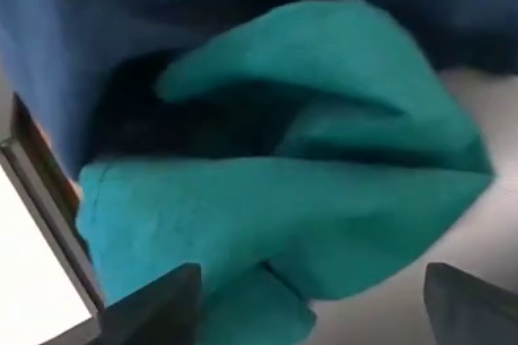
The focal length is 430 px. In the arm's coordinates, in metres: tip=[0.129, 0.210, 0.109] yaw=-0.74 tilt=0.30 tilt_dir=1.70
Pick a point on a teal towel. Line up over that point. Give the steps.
Teal towel: at (285, 215)
Where the gripper would land: (336, 234)
Offset right in the image ≈ -0.015 m
Offset up in the image ≈ 0.011 m
Image right, in the arm's axes = (cos(yaw), sin(yaw)) = (cos(-0.74), sin(-0.74)) = (0.738, -0.674)
Image up, in the arm's axes = (-sin(yaw), cos(yaw)) = (0.674, 0.738)
Move = offset right * image right + offset up * image up = -0.015 * (0.738, -0.674) + 0.011 * (0.674, 0.738) = (-0.004, 0.018) m
Goal = tip + move = (0.129, 0.210) + (-0.004, 0.018) = (0.125, 0.228) m
Length of the move = sqrt((-0.004)^2 + 0.018^2) = 0.018 m
Lined up before the move (within 0.02 m)? 0.018 < 0.02, so yes
